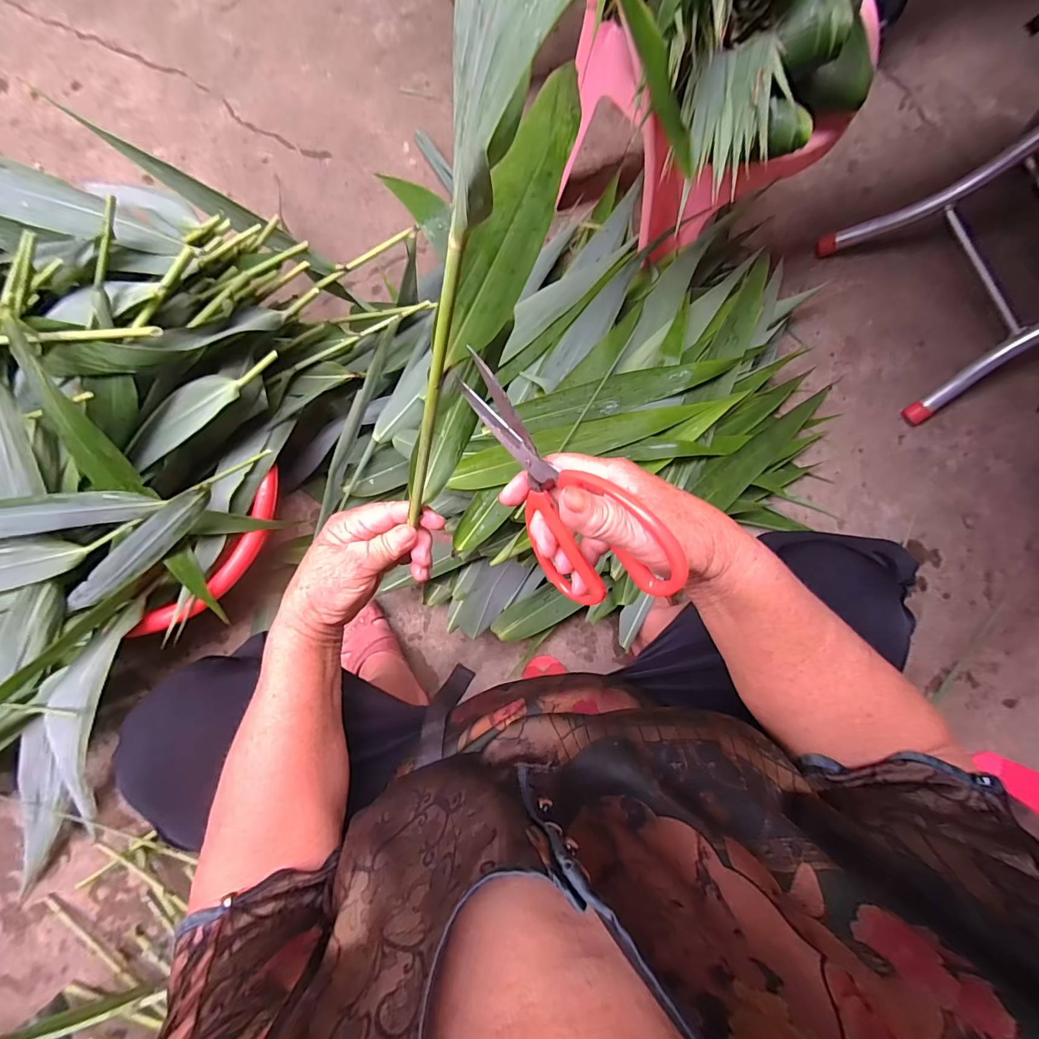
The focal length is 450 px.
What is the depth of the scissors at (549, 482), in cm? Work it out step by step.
Edge pixels: (460, 382), (684, 586)
Actual size parallel to the image plane: about 19.6 cm
Apparent size = sqrt((684 - 460)^2 + (586 - 382)^2) = 303 px
Distance = focal length * actual size / apparent size = 450 * 19.6 / 303 = 29.1 cm
